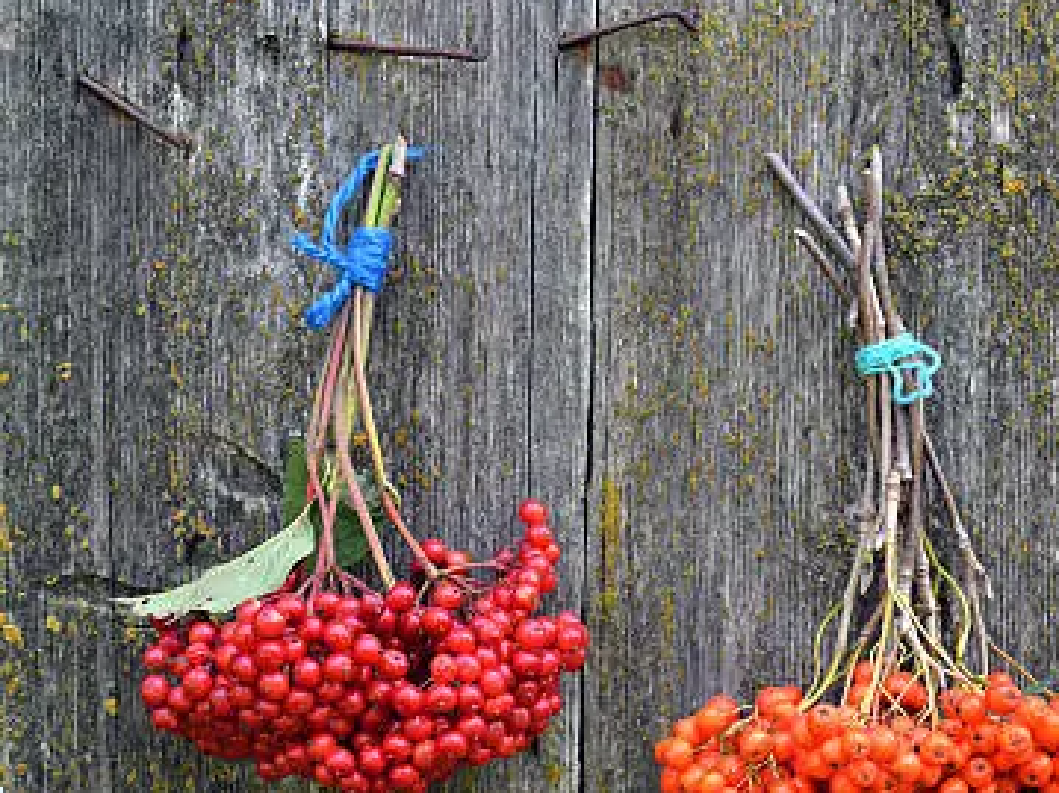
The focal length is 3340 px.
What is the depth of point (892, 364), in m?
0.965
